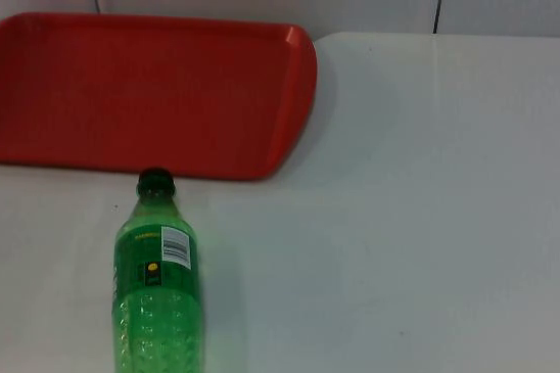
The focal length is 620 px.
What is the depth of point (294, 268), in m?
0.508
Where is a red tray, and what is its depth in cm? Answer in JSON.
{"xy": [198, 97], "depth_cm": 65.3}
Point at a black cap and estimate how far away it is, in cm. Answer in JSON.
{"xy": [154, 181], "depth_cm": 51.5}
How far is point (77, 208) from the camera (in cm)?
55.6
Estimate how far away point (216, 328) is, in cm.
47.1
